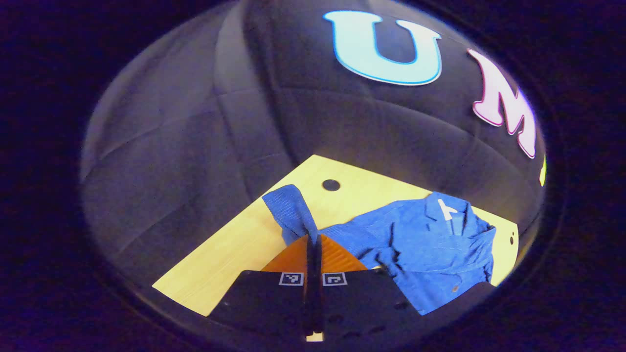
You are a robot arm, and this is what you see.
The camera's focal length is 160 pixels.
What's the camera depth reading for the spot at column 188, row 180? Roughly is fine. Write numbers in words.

Forty-eight centimetres

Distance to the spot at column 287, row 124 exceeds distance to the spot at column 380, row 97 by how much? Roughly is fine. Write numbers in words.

Twenty-four centimetres

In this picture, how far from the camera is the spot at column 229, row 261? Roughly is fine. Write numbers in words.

Twenty-six centimetres

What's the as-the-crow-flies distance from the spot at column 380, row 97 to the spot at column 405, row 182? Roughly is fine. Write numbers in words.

Thirty-two centimetres

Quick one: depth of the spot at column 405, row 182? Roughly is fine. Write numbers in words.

Forty-seven centimetres

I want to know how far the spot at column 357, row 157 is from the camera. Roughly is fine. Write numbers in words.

Fifty-two centimetres

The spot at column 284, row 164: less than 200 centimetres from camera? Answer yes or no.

Yes

